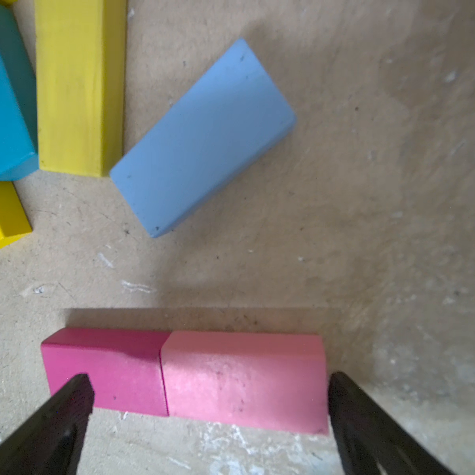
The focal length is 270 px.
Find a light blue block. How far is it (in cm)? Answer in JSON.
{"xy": [202, 140], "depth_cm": 8.8}
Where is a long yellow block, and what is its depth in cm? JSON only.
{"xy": [80, 82], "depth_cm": 9.6}
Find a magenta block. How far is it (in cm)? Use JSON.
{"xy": [107, 371], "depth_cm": 11.2}
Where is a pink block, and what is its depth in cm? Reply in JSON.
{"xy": [243, 382], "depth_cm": 9.6}
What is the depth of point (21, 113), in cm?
10.5
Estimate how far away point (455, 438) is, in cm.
9.6
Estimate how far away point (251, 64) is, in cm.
7.9
